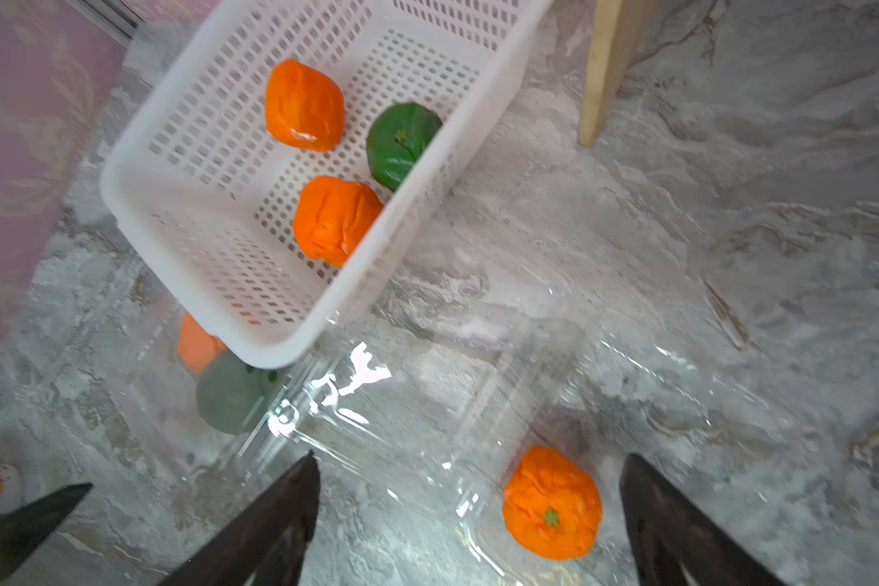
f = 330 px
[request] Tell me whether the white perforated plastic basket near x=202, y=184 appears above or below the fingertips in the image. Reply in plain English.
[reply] The white perforated plastic basket near x=202, y=184 appears above the fingertips in the image.
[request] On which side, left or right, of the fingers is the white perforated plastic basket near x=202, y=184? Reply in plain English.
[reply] The white perforated plastic basket near x=202, y=184 lies to the gripper's left.
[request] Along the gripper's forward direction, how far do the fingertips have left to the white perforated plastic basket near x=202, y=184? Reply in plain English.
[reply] The forward distance from the fingertips along the approach axis to the white perforated plastic basket near x=202, y=184 is 27.0 centimetres.
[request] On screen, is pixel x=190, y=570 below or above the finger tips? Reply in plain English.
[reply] Pixel x=190, y=570 appears below the finger tips in the picture.
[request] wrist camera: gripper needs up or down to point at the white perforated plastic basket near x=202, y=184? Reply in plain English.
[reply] In image space, the end effector points at the white perforated plastic basket near x=202, y=184 after moving up.
